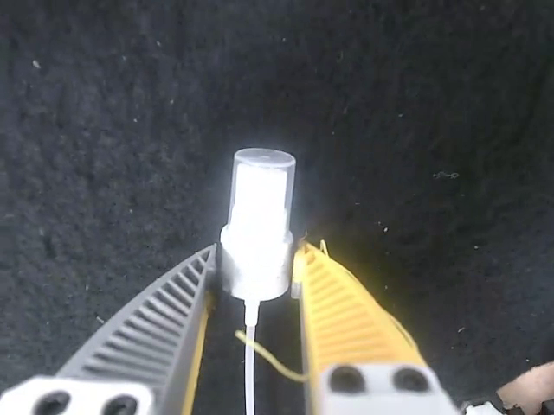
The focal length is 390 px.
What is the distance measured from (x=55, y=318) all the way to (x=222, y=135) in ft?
0.32

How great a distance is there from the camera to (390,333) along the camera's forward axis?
0.09m

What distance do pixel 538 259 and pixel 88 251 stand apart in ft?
0.51

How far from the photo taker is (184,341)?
90mm

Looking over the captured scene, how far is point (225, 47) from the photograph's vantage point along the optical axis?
0.361 ft

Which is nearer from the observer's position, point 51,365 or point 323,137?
point 323,137

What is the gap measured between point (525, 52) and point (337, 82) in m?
0.05

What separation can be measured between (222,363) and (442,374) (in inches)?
3.49

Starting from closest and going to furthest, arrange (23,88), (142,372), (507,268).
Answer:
1. (142,372)
2. (23,88)
3. (507,268)

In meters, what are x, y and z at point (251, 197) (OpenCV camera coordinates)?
(-0.005, -0.001, 0.111)

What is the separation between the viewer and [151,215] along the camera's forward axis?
0.430 ft

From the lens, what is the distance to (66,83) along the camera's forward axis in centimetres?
11.4

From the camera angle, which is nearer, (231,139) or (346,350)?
(346,350)

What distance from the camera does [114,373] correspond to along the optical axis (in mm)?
79

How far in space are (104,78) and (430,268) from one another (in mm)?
122

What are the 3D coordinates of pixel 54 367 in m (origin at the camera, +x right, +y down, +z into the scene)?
(-0.086, 0.067, 0.159)

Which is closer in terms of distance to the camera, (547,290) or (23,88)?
(23,88)

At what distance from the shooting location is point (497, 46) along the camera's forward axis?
0.360 ft

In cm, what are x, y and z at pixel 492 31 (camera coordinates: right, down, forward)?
(6.2, -4.7, 10.8)

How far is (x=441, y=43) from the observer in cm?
11.0

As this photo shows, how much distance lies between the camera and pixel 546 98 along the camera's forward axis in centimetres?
11.6

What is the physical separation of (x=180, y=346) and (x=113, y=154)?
6.5 cm

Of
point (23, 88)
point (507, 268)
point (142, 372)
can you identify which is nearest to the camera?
point (142, 372)
